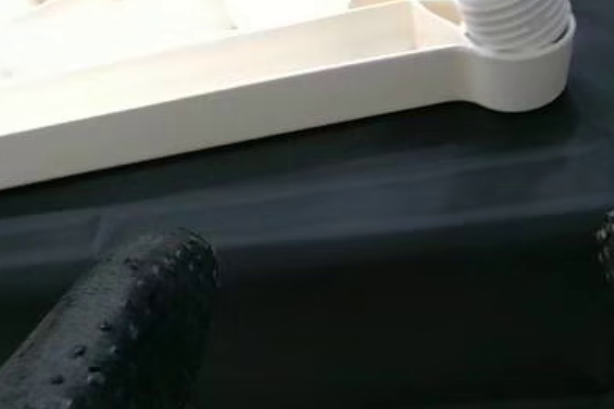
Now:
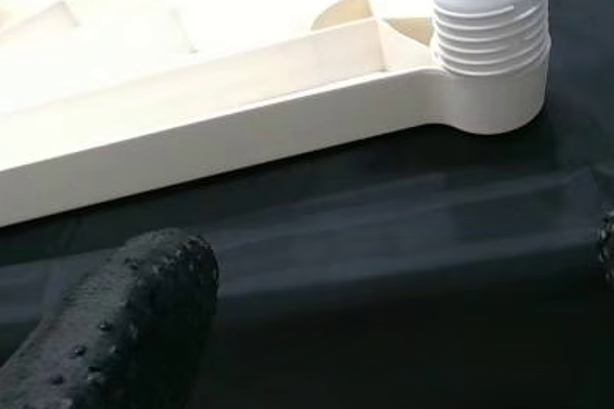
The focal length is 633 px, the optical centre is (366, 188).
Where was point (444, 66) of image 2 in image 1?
[470, 44]
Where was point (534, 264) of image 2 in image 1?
[552, 229]
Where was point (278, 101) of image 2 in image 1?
[316, 67]
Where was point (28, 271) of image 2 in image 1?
[75, 221]
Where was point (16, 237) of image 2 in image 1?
[64, 189]
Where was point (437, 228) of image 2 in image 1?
[461, 192]
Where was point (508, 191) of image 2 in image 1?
[530, 162]
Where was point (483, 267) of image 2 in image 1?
[503, 230]
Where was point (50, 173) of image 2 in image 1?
[101, 128]
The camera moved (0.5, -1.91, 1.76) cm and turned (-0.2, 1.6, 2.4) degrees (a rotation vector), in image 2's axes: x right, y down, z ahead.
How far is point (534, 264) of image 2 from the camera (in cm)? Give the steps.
Match in image 1: (552, 229)
Lens distortion: small
With the camera's turn undone = (552, 229) rotated by (0.2, -1.6, -2.4) degrees = (534, 219)
Parallax in y = 219 - 264 = -45 px
Pixels from centre = 219 - 188 = 31 px
Depth = (focal length * move down - pixels from centre * move ahead) / parallax = (633 * (-1.91) - 31 * 1.76) / (-45) = (-1209.03 - 54.56) / (-45) = -1263.59 / (-45) = 28.1 cm
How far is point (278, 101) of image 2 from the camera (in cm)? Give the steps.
Match in image 1: (316, 67)
Lens distortion: small
With the camera's turn undone = (316, 67) rotated by (0.2, -1.6, -2.4) degrees = (293, 67)
Parallax in y = 67 - 101 = -34 px
Pixels from centre = 67 - 188 = -121 px
Depth = (focal length * move down - pixels from centre * move ahead) / parallax = (633 * (-1.91) - (-121) * 1.76) / (-34) = (-1209.03 - (-212.96)) / (-34) = -996.07 / (-34) = 29.3 cm
